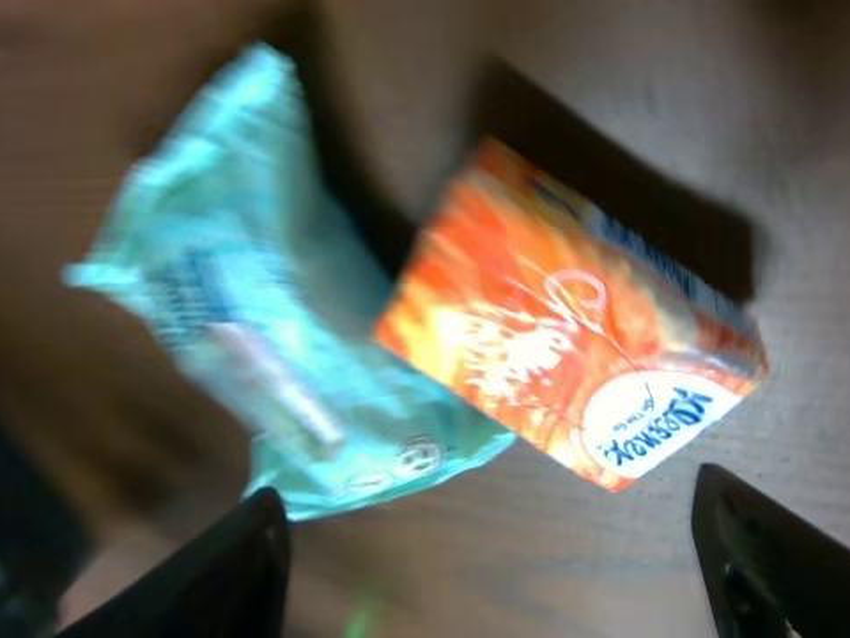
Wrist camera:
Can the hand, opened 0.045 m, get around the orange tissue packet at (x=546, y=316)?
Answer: nope
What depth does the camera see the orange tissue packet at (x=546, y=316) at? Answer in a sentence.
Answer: The picture puts the orange tissue packet at (x=546, y=316) at a depth of 0.118 m.
